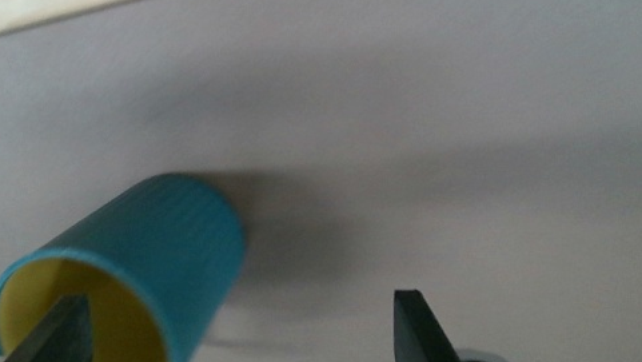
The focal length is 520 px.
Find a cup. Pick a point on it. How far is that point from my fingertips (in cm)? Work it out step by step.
Where the fingertips would meet: at (242, 301), depth ≈ 16.4 cm
Cup: at (156, 257), depth ≈ 19.7 cm
Ahead = object depth - fingertip depth = 19.7 - 16.4 = 3.3 cm
Right of the fingertips ≈ -3.5 cm
Down from the fingertips ≈ -0.5 cm
Straight-line distance = sqrt(ahead^2 + right^2 + down^2) = sqrt(3.3^2 + (-3.5)^2 + (-0.5)^2) = 4.8 cm
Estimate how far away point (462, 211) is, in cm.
24.7
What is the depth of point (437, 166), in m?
0.245
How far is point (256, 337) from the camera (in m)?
0.287
